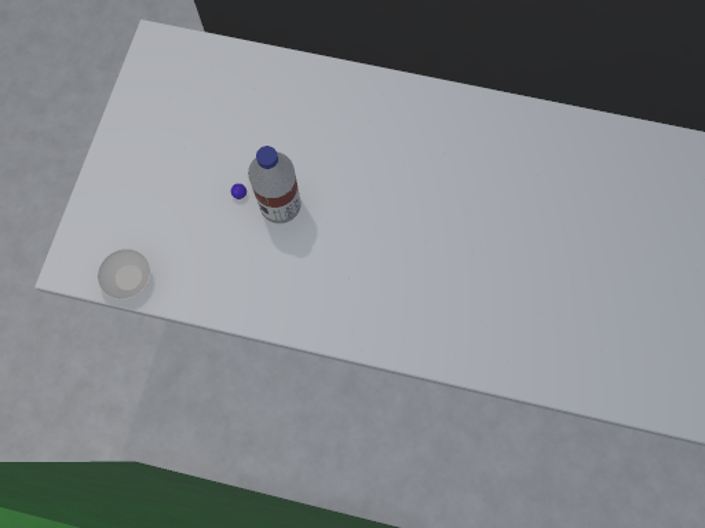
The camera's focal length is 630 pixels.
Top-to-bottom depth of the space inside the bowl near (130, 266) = 2 cm
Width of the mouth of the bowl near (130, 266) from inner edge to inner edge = 8 cm
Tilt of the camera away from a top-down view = 17 deg
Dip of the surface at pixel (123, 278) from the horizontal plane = 2 deg
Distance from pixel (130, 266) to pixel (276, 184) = 29 cm
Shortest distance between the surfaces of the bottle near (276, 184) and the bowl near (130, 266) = 20 cm
